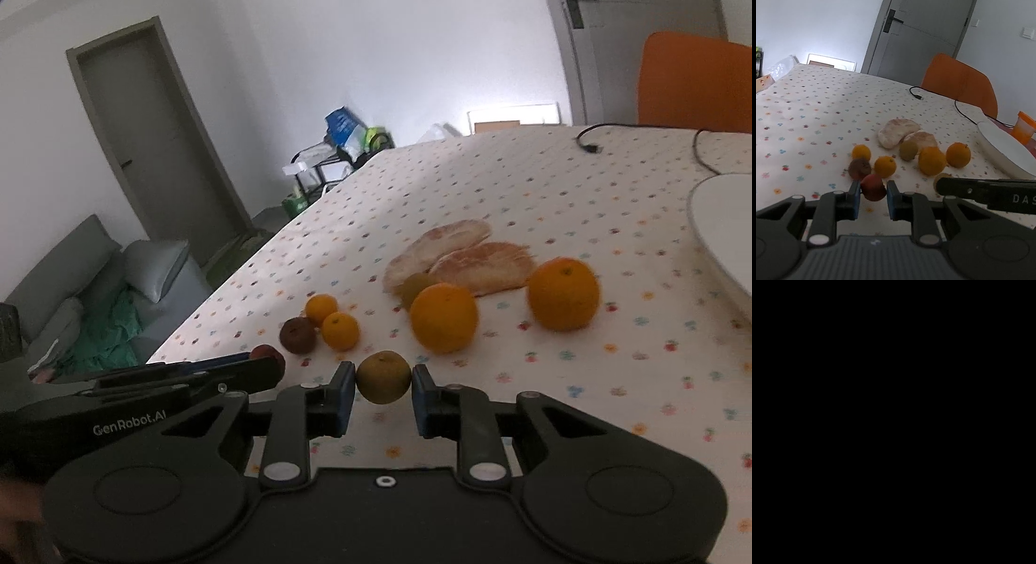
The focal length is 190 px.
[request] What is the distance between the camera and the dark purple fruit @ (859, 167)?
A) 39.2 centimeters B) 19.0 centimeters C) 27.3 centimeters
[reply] B)
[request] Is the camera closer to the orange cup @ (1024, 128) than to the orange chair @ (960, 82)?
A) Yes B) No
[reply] A)
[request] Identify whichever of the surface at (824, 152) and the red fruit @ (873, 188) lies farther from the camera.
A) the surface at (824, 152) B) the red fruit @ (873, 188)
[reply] A)
